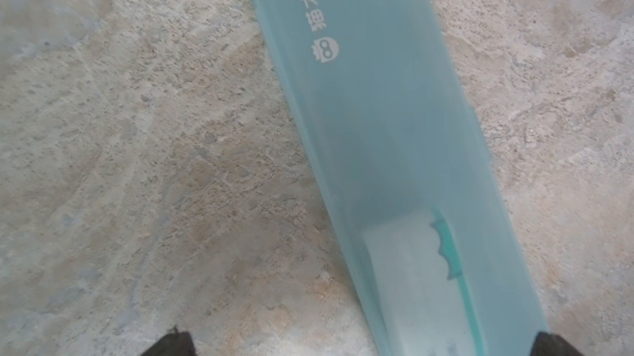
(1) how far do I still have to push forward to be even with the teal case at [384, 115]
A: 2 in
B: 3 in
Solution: B
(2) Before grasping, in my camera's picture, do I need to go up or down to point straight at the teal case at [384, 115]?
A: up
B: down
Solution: A
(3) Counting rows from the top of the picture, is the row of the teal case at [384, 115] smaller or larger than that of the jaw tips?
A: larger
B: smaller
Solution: B
